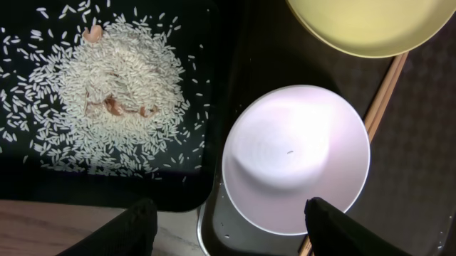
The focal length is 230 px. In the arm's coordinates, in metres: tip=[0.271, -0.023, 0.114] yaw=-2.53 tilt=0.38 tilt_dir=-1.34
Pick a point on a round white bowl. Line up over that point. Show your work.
Round white bowl: at (296, 151)
Going straight down, the gripper lands at: (210, 153)
Error right in the picture ≈ 0.084 m
Error up in the picture ≈ -0.003 m
Picture right, in the arm's axes = (cos(yaw), sin(yaw)) = (cos(-2.53), sin(-2.53)) = (-0.819, -0.574)
Picture up, in the arm's axes = (-sin(yaw), cos(yaw)) = (0.574, -0.819)
Move = error right · picture right + error up · picture up = 0.084 · (-0.819, -0.574) + (-0.003) · (0.574, -0.819) = (-0.071, -0.046) m
New position = tip + move = (0.271, -0.023) + (-0.071, -0.046) = (0.200, -0.069) m
Distance to move = √((-0.071)² + (-0.046)²) = 0.085 m
Already lined up (within 0.02 m)? 0.085 ≥ 0.02, so no
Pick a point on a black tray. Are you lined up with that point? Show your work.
Black tray: at (30, 183)
Going straight down, the gripper lands at: (210, 153)
Error right in the picture ≈ -0.145 m
Error up in the picture ≈ -0.022 m
Picture right, in the arm's axes = (cos(yaw), sin(yaw)) = (cos(-2.53), sin(-2.53)) = (-0.819, -0.574)
Picture up, in the arm's axes = (-sin(yaw), cos(yaw)) = (0.574, -0.819)
Move = error right · picture right + error up · picture up = -0.145 · (-0.819, -0.574) + (-0.022) · (0.574, -0.819) = (0.106, 0.101) m
New position = tip + move = (0.271, -0.023) + (0.106, 0.101) = (0.377, 0.078) m
Distance to move = √(0.106² + 0.101²) = 0.146 m
Lined up (within 0.02 m)? 0.146 ≥ 0.02, so no
